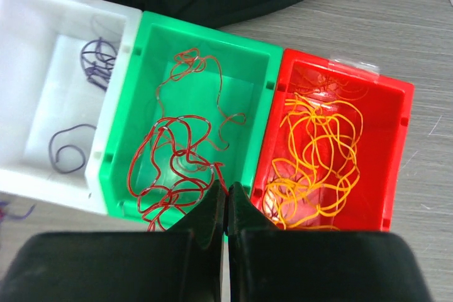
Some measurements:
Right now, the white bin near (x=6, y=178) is 9 inches from the gripper tips.
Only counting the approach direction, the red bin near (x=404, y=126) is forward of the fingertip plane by 3 inches.
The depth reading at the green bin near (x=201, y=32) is 9 inches.
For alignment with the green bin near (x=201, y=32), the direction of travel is left.
